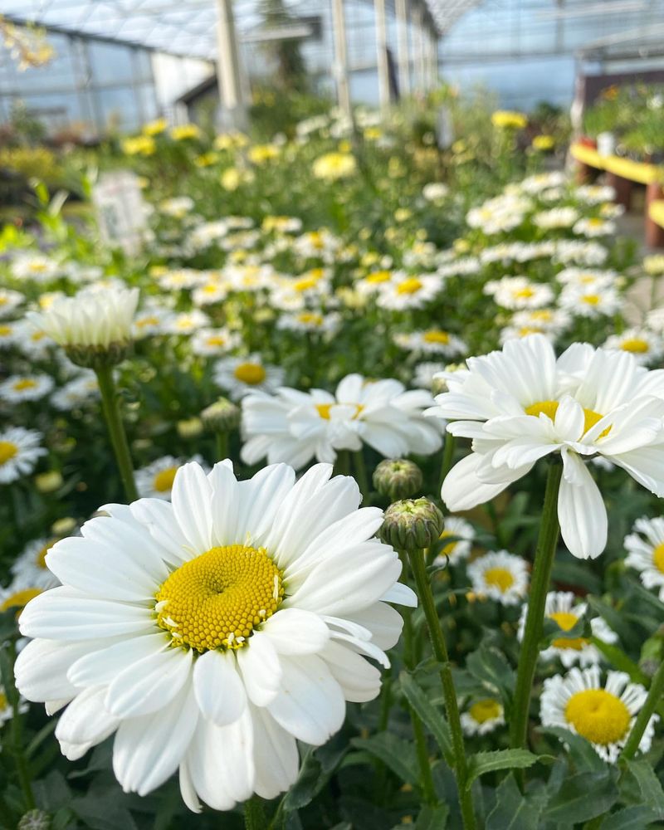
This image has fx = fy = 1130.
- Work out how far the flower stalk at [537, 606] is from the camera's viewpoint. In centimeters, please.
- 27.9 centimeters
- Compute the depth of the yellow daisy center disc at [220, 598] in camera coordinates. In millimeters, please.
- 241 millimeters
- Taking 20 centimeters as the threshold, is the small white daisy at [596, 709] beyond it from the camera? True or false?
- True
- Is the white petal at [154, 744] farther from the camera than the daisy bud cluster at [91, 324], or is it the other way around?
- The daisy bud cluster
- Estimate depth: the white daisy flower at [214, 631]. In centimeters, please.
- 23.7 centimeters
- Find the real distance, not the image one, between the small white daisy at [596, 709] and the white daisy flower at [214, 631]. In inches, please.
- 6.6 inches
